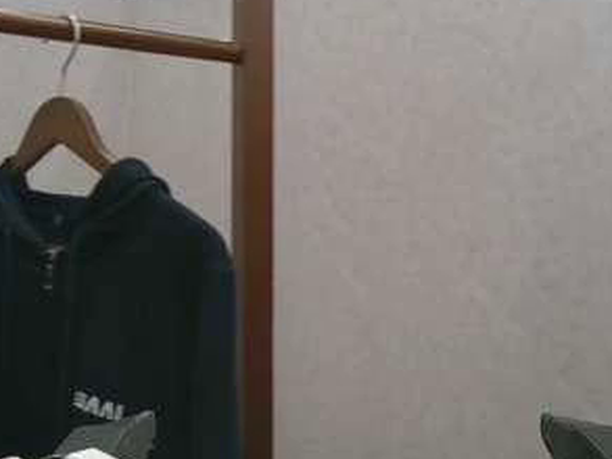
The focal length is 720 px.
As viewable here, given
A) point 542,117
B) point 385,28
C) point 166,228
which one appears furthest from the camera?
point 385,28

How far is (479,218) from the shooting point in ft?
5.01

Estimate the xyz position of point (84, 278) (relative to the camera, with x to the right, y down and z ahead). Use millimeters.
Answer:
(-193, 42, 639)

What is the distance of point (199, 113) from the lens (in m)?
2.28

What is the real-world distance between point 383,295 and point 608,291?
0.55m

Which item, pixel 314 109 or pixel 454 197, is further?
pixel 314 109

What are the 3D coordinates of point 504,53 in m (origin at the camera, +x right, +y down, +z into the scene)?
(0.416, -0.370, 1.495)

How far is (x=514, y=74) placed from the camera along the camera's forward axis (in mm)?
1477

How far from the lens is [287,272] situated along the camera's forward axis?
198.8cm

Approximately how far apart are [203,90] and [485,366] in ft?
4.15

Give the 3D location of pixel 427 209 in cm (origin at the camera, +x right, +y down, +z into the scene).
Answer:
(27.6, -4.7, 163.5)

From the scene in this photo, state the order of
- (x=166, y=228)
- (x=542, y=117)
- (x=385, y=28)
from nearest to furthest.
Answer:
(x=166, y=228)
(x=542, y=117)
(x=385, y=28)

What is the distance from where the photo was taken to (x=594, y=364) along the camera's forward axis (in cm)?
133.3

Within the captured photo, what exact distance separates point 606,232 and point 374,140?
24.52 inches

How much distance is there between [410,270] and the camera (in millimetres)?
1667

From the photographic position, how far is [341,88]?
1850mm

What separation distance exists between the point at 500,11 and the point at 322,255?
748 mm

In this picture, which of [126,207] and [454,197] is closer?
[126,207]

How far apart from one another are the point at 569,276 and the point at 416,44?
645 mm

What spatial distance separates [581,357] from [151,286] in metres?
0.99

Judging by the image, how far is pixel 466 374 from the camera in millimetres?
1541

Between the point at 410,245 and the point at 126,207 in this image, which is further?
the point at 410,245

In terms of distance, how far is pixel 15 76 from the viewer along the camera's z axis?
2313 millimetres
